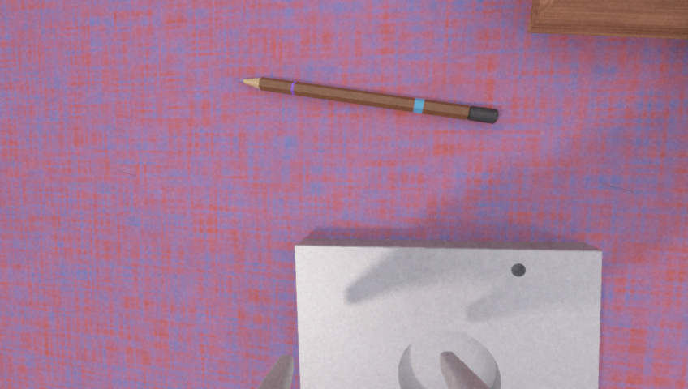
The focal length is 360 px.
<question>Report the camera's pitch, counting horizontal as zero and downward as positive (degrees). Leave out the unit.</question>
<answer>77</answer>
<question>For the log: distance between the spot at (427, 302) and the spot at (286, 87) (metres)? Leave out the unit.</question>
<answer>0.14</answer>
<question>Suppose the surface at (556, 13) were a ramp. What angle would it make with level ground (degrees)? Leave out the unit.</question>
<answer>90</answer>
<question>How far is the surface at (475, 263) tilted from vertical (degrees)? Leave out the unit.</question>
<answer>90</answer>
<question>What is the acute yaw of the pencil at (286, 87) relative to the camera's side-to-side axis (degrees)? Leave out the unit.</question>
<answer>10</answer>
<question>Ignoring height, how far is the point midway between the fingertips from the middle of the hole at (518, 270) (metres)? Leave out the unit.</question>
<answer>0.08</answer>
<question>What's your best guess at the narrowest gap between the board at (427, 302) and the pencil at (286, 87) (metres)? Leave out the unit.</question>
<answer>0.06</answer>
